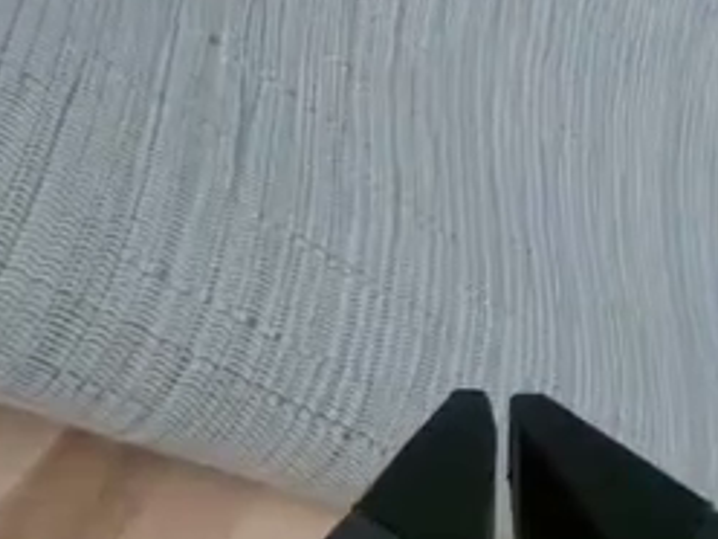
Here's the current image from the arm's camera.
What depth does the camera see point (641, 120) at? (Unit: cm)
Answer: Depth: 32.2 centimeters.
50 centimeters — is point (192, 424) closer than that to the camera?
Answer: Yes
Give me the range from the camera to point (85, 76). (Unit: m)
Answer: About 0.201 meters.
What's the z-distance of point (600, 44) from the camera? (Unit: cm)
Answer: It's roughly 31.1 centimeters from the lens.
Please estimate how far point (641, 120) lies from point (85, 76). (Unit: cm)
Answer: My estimate is 19.8 centimeters.
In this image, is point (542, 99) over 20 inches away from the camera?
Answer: No
